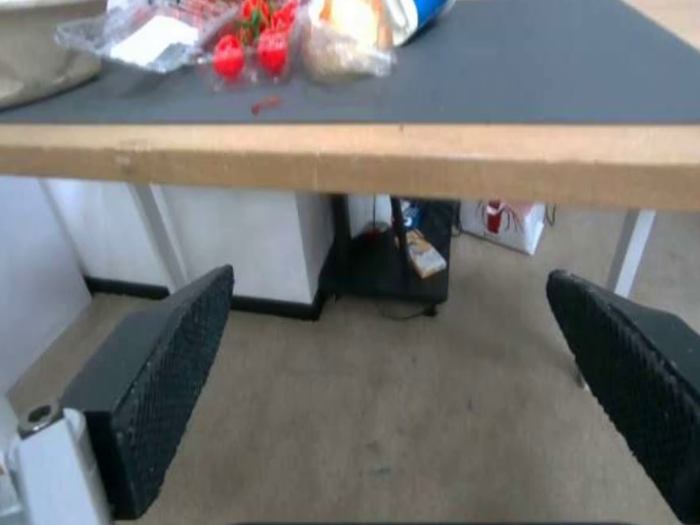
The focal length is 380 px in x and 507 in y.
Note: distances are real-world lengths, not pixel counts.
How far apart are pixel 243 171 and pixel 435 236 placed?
111.3 centimetres

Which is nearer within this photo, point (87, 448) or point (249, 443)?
point (87, 448)

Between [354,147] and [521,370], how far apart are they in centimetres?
93.5

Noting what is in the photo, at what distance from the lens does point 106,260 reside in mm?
1340

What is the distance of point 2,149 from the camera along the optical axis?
308 mm

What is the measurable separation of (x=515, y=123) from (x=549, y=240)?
1.307 m

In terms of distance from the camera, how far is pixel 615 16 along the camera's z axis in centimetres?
37.0

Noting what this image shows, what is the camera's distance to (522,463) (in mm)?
836

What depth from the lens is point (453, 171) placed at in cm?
20.8

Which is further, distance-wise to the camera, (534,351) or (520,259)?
(520,259)

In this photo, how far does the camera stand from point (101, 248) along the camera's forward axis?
4.323 feet

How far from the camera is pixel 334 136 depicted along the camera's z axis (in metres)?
0.242

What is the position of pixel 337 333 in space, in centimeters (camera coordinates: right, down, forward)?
(-3.8, 16.0, 115.3)

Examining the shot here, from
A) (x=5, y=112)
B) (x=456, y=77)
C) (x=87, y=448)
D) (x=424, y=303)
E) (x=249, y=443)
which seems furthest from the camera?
(x=424, y=303)

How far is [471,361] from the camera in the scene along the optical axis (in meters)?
1.041

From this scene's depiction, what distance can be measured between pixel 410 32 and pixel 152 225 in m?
0.943

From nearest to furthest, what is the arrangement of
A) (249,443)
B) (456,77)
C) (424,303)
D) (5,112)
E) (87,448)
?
(87,448)
(456,77)
(5,112)
(249,443)
(424,303)

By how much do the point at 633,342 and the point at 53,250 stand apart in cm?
156.7

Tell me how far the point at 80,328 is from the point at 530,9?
4.803ft

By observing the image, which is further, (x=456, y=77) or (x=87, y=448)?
(x=456, y=77)

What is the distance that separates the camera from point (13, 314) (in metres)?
1.148

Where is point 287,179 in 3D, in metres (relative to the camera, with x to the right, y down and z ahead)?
(-0.040, -0.039, 0.242)

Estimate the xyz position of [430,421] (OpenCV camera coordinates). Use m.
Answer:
(0.194, 0.292, 0.932)
